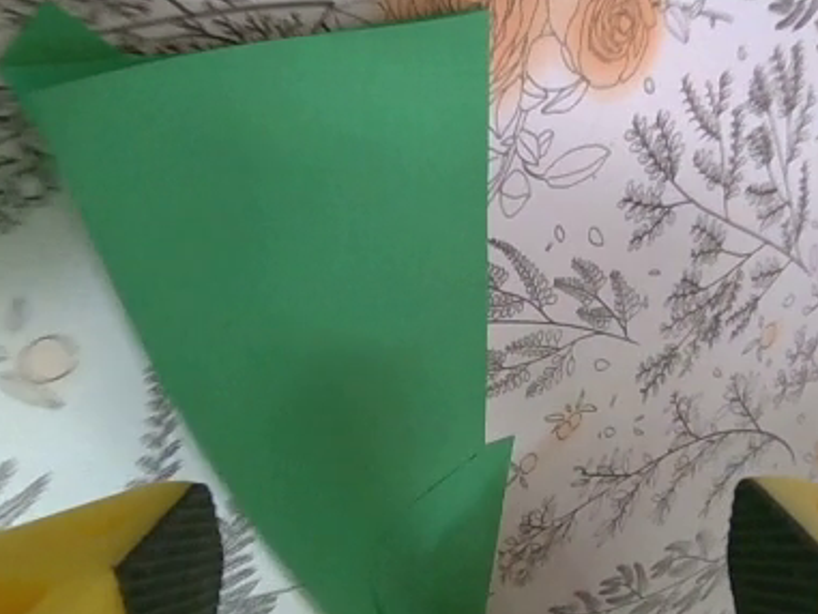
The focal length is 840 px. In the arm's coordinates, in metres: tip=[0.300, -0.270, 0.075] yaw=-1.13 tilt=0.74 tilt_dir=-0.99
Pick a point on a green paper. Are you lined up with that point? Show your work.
Green paper: at (282, 196)
Where the gripper would land if lowered vertically: (228, 331)
Gap right in the image ~ 0.012 m
Gap up in the image ~ 0.020 m
Image right, in the arm's axes = (cos(yaw), sin(yaw)) = (cos(-1.13), sin(-1.13)) = (0.427, -0.904)
Image up, in the arm's axes = (-sin(yaw), cos(yaw)) = (0.904, 0.427)
Move = gap right * image right + gap up * image up = 0.012 * (0.427, -0.904) + 0.020 * (0.904, 0.427) = (0.023, -0.002) m
New position = tip + move = (0.300, -0.270) + (0.023, -0.002) = (0.323, -0.272) m
Length of the move = sqrt(0.023**2 + (-0.002)**2) = 0.023 m
Lined up (within 0.02 m)? 0.023 >= 0.02, so no
